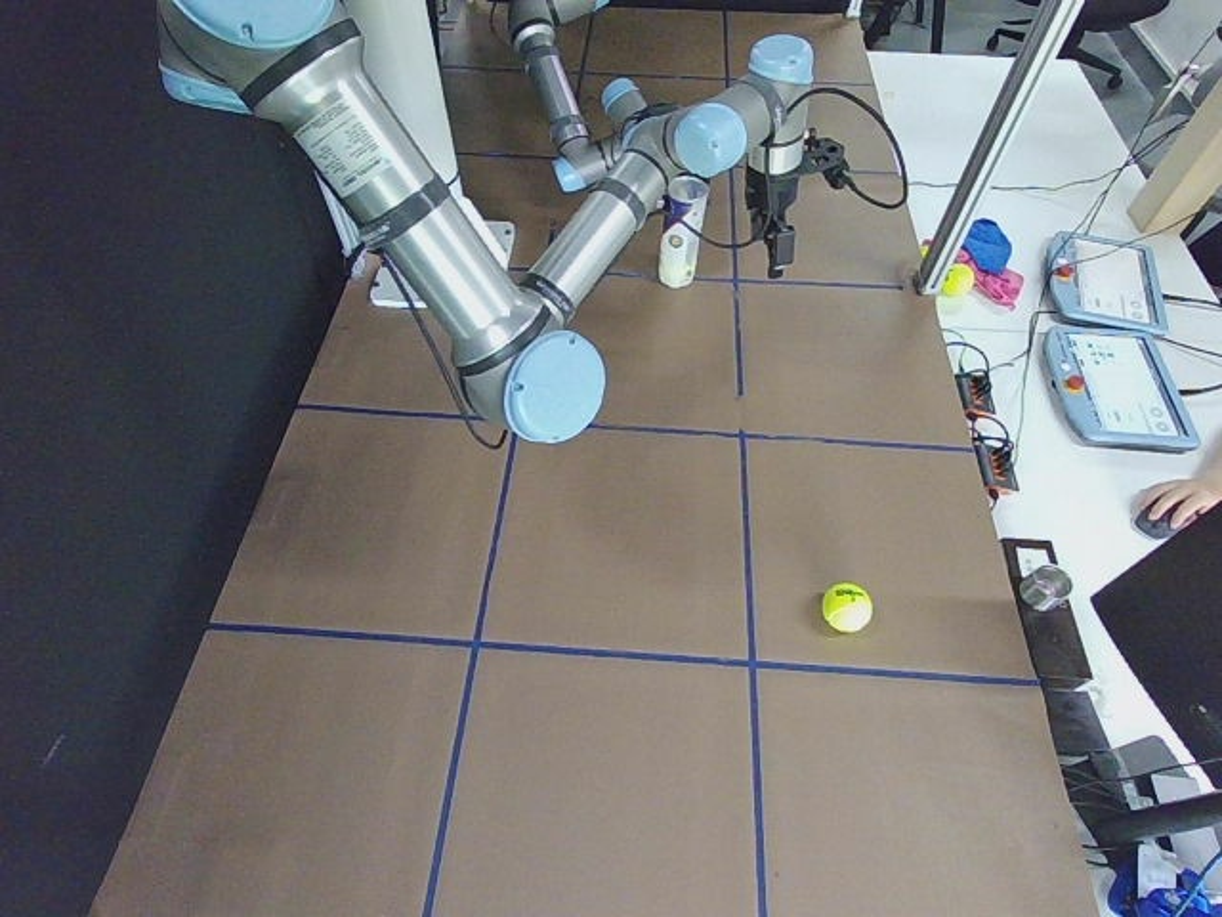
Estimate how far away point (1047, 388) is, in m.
1.42
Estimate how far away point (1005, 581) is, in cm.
107.9
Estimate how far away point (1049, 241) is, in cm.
167.0
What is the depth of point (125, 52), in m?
0.86
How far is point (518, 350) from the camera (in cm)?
69.1
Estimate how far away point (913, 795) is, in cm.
90.7
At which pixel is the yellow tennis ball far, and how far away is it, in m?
(846, 606), 0.996 m
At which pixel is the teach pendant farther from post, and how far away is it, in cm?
(1116, 388), 142.0 cm
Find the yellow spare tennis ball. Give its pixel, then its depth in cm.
(957, 279), 154.8 cm
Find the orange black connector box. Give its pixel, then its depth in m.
(974, 386), 1.378 m
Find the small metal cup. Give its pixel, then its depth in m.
(1041, 587), 1.080 m
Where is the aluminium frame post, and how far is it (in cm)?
(1041, 42), 103.0 cm
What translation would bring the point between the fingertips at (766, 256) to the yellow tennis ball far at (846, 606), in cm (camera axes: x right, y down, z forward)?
8.9, 52.3, -10.9
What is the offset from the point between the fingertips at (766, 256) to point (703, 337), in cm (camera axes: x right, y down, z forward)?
-6.3, 8.4, 26.6
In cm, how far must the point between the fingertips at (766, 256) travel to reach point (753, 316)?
29.9
